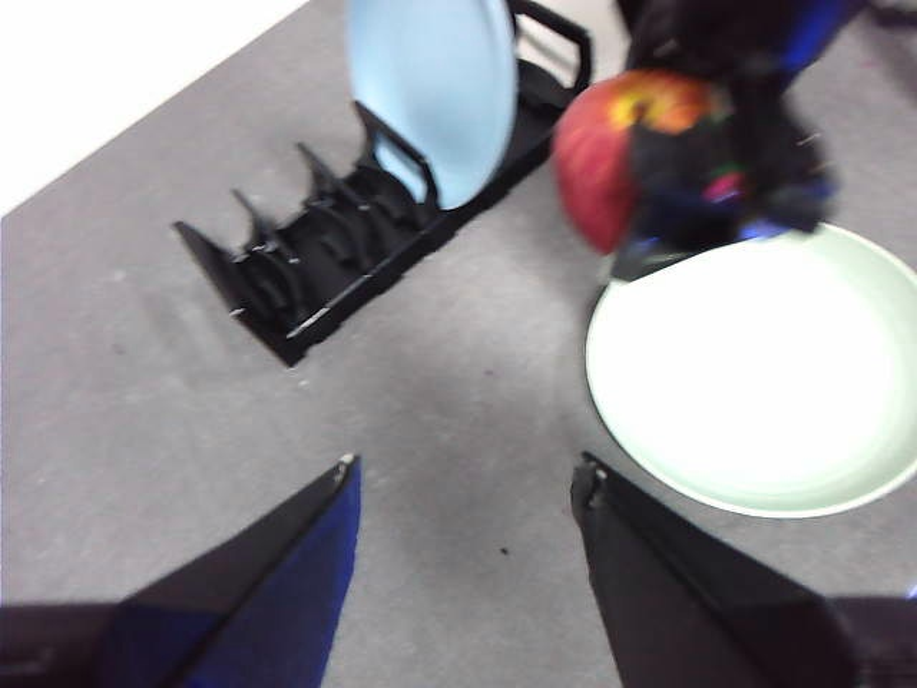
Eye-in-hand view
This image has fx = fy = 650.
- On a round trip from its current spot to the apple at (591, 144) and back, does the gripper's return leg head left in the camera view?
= yes
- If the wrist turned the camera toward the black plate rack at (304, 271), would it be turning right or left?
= left
